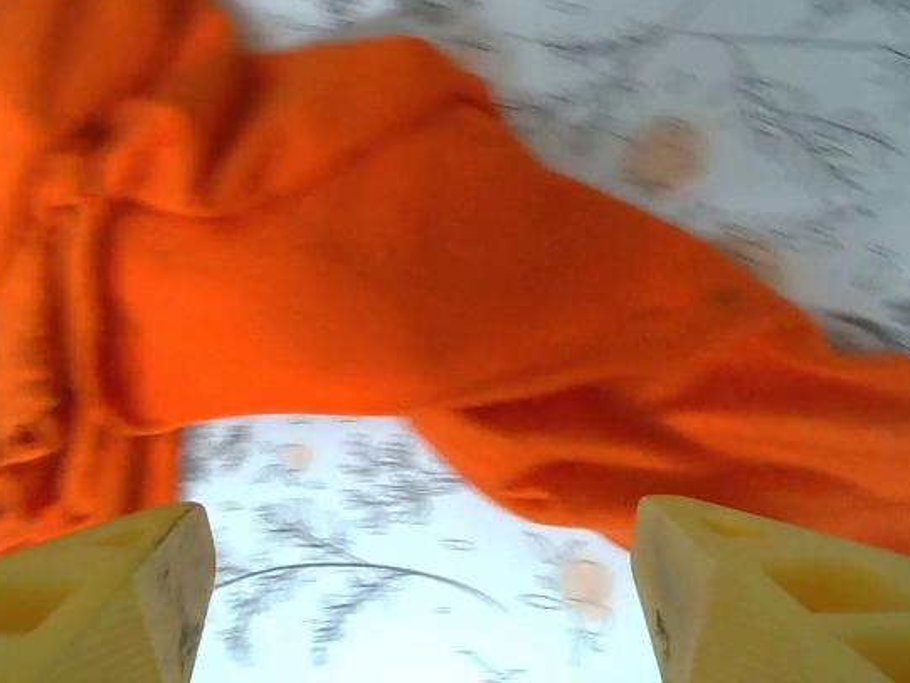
By how much, and which way, is the orange cloth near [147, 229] off to the side of the gripper?
Left by 76 mm
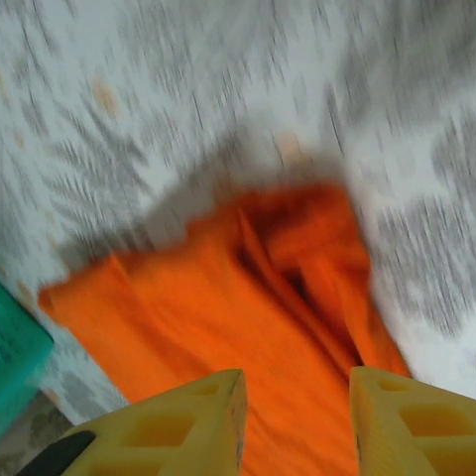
By how much, and which way, is the orange cloth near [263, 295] off to the side of the gripper?
Left by 13 mm
